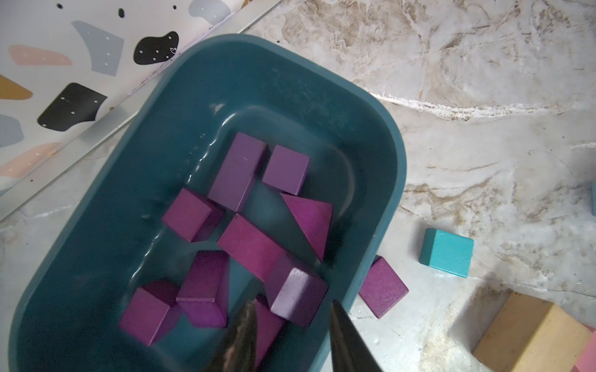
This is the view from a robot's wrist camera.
The vertical component of the plain wooden block at pixel (535, 338)'s offset from the gripper axis, in the wrist image, is 5.3cm down.
The plain wooden block at pixel (535, 338) lies ahead of the gripper tips, along the gripper axis, by 1.8cm.
Measured against the claw, the teal cube at pixel (445, 253) lies right.
The along-axis distance from the fingertips to the teal cube at pixel (445, 253) works out to 6.1cm.
Measured against the claw, the plain wooden block at pixel (535, 338) lies right.
